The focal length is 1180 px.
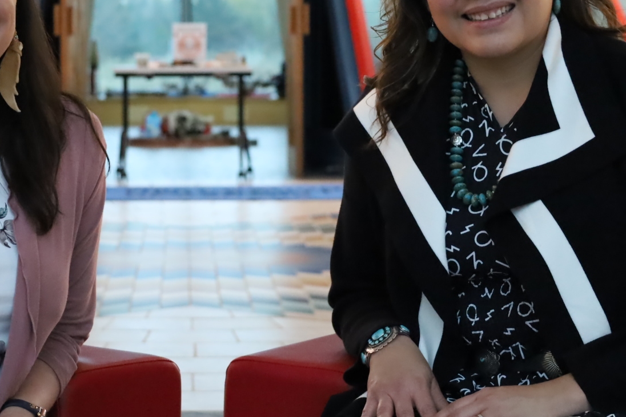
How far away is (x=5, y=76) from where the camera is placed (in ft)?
5.65

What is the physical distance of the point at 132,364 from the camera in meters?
1.78

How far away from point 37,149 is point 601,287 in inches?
31.9

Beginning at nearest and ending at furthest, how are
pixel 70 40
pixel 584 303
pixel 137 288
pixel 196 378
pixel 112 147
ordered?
1. pixel 584 303
2. pixel 196 378
3. pixel 137 288
4. pixel 70 40
5. pixel 112 147

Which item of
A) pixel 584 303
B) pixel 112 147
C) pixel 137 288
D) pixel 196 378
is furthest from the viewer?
pixel 112 147

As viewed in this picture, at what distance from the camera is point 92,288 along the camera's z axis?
1.82 metres

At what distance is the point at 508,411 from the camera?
1521mm

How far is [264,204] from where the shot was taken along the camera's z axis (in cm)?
852

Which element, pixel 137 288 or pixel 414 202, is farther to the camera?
pixel 137 288

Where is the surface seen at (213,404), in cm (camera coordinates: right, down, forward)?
(-30, 59, 356)

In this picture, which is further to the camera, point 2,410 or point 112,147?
point 112,147

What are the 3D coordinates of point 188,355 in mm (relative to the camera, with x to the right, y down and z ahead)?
(-445, 525, 4183)

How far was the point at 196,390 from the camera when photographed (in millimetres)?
3723

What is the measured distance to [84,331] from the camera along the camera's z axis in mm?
1793

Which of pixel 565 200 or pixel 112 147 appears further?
pixel 112 147

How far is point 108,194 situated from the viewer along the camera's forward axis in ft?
28.2

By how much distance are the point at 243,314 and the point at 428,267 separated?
3274 millimetres

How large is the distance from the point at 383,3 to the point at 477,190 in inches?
16.0

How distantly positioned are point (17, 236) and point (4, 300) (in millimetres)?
92

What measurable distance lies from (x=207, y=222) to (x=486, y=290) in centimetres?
599

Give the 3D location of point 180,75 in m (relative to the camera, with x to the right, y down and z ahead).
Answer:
(-1.16, -1.16, 10.17)

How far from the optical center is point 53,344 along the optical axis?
1.74m

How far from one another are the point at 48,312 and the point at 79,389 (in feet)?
0.44
